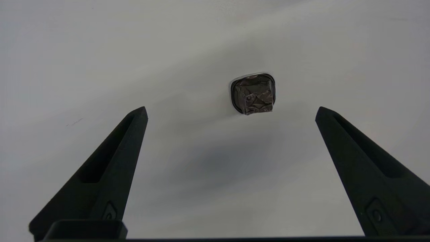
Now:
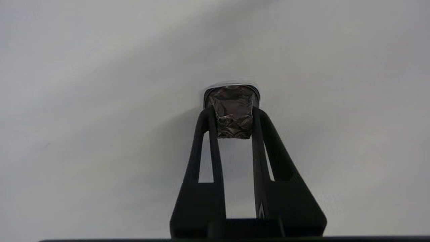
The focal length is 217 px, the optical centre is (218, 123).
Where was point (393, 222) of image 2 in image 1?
hidden
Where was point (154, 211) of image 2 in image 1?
[170, 193]
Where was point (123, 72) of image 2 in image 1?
[162, 63]
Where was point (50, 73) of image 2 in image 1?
[100, 61]
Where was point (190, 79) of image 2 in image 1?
[216, 71]
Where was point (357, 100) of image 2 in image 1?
[345, 94]
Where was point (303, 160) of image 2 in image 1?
[303, 144]
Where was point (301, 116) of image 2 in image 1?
[302, 106]
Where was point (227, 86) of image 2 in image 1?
[248, 77]
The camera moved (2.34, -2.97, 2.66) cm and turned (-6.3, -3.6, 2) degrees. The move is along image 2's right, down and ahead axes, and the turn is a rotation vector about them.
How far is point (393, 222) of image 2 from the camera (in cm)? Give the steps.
Same point in image 1: hidden, so can't triangulate
Depth by eye ~ 16.7 cm
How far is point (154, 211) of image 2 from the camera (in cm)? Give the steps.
Same point in image 1: (170, 193)
Lens distortion: small
Without the rotation = (170, 193) rotated by (6.3, 3.6, -2) degrees = (187, 168)
Disparity in y = 168 - 211 = -43 px
Pixels from centre = 168 - 123 = 45 px
Depth = (focal length * move down - pixels from centre * move ahead) / disparity = (217 * (-2.97) - 45 * 2.66) / (-43) = (-644.49 - 119.7) / (-43) = -764.19 / (-43) = 17.8 cm
